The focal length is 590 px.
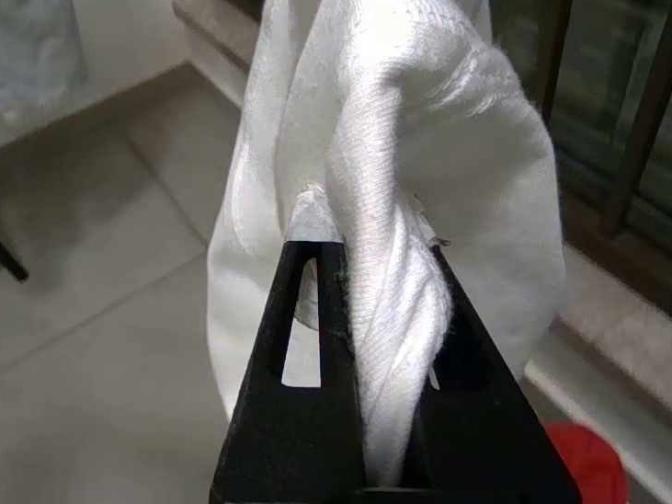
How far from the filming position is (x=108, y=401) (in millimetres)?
1040

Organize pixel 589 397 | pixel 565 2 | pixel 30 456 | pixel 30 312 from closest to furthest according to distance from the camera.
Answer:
1. pixel 565 2
2. pixel 589 397
3. pixel 30 456
4. pixel 30 312

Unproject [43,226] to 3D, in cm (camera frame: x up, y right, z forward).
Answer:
(5.9, -68.6, 135.4)

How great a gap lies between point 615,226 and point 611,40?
8.62 inches

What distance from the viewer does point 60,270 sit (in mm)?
1261

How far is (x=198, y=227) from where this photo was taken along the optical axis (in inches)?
51.16

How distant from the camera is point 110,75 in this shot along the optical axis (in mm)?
1507

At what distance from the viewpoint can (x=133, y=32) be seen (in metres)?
1.473

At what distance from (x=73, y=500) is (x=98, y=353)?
0.274 meters

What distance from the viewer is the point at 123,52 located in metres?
1.488

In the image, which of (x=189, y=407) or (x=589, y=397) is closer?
(x=589, y=397)

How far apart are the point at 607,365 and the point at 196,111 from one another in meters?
1.225

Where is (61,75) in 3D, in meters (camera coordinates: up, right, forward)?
(0.288, -0.451, 0.937)

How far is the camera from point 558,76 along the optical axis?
2.294 feet

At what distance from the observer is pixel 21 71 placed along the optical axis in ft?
2.897

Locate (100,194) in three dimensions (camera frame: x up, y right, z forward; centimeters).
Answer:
(13.9, -57.1, 140.5)

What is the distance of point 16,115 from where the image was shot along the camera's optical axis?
2.978 ft

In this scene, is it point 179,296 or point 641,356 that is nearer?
point 641,356

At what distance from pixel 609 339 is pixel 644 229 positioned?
0.454 feet

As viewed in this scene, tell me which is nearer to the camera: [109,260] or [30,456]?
[30,456]

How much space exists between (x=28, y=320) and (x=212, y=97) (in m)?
0.760

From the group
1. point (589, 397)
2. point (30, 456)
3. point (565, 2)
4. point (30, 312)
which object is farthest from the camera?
point (30, 312)

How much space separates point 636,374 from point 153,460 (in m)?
0.722
